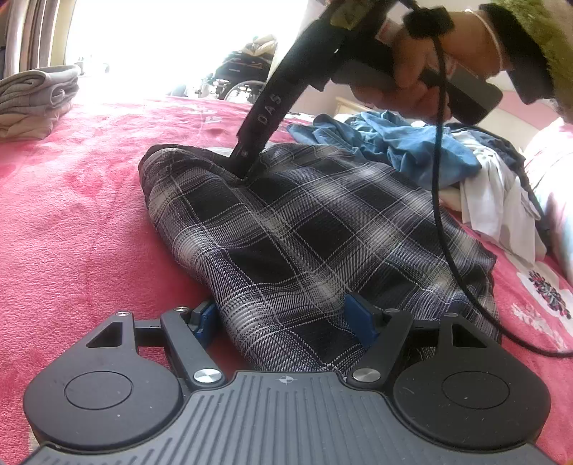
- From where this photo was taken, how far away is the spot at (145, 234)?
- 0.170 metres
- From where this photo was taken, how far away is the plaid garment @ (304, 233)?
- 0.178 metres
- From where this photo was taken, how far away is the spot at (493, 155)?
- 0.420 metres
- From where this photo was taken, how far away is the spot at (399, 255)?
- 0.174 metres
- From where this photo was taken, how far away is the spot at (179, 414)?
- 0.044 metres
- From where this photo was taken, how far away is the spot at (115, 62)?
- 1.305 metres
